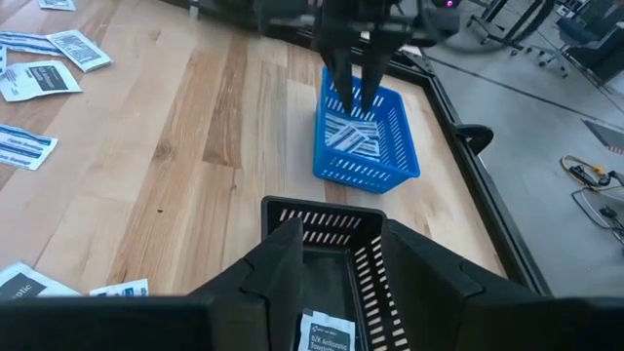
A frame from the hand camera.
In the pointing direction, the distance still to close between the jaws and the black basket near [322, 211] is 14.2 centimeters.
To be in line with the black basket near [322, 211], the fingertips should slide 0.3 centimeters to the left.
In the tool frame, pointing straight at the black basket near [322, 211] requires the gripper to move down.
